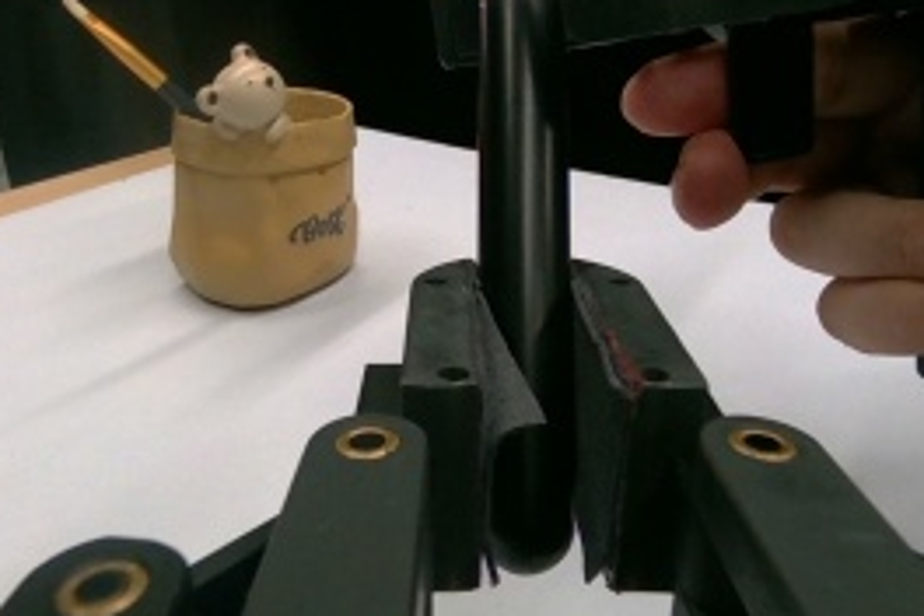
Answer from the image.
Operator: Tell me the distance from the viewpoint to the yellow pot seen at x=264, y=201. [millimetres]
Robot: 304
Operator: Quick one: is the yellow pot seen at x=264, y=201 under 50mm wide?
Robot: No
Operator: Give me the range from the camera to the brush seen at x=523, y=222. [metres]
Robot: 0.087
